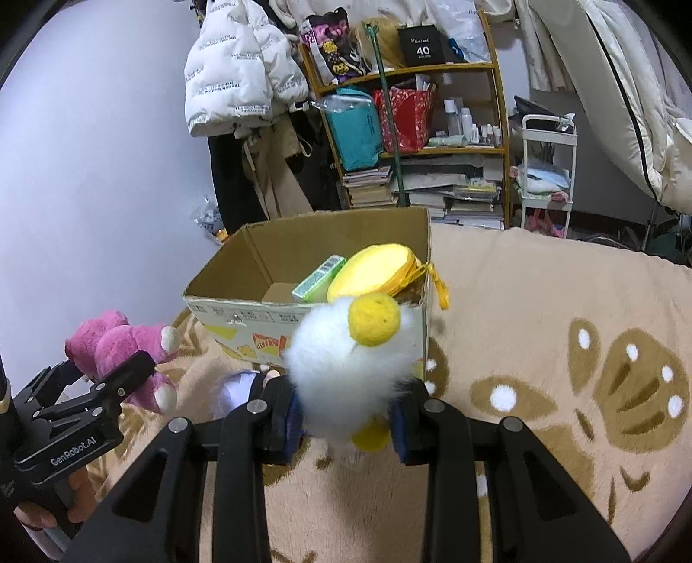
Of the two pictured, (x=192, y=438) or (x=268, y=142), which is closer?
(x=192, y=438)

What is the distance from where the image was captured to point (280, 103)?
80.3cm

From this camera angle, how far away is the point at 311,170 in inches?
43.80

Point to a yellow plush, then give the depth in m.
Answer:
[371, 272], 0.217 m

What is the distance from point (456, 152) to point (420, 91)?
25.9 cm

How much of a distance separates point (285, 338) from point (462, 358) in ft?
0.57

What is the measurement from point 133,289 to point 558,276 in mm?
1337

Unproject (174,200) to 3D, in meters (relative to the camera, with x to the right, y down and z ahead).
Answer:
(-0.758, -0.385, 0.970)

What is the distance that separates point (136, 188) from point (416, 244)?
1141mm

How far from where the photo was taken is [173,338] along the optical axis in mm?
147

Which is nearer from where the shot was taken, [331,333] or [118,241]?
[331,333]

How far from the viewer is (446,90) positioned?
863 mm

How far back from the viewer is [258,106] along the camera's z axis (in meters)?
0.67

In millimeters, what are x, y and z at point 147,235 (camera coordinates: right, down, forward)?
(-843, -221, 897)

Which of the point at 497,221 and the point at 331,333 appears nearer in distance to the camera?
the point at 331,333

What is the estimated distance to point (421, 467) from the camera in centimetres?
17.8

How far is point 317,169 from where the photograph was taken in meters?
1.12

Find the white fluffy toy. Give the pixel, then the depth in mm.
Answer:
(350,364), 81 mm

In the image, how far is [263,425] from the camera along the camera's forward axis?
0.234 feet
